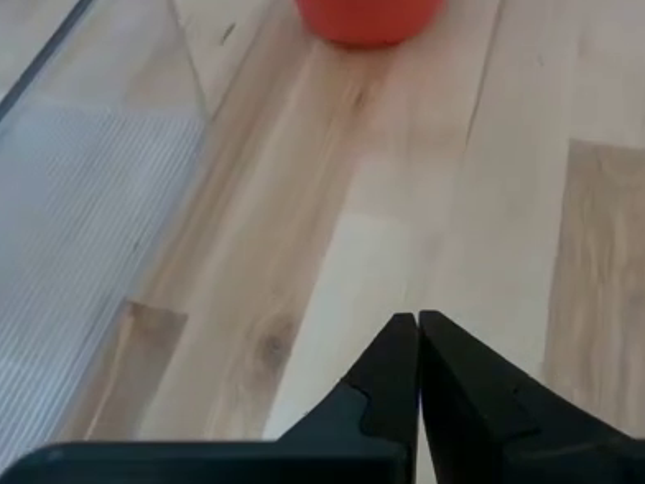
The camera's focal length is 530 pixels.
Estimate the camera's range to pixel <73, 410>. Answer in inches.
=> 7.7
How far is it from pixel <588, 277> over to pixel <185, 63>? Answer in inches.
=> 8.6
Now find how far pixel <626, 367> is from pixel <296, 234>. Answer in inches.
=> 5.1
Estimate how far from the lens pixel <242, 410> is. Answer in inches.
=> 7.3
What distance separates pixel <185, 63> from the camera? Answer in inches.
=> 11.1
Not the pixel distance, the real one: how far is pixel <73, 410> from pixel <634, 228>? Answer in inches.
=> 8.6
How far is pixel <588, 277> from me, looking through this camera? Answer in inches.
=> 7.4
What is the depth value of pixel <634, 228>? Answer in inches.
=> 7.7
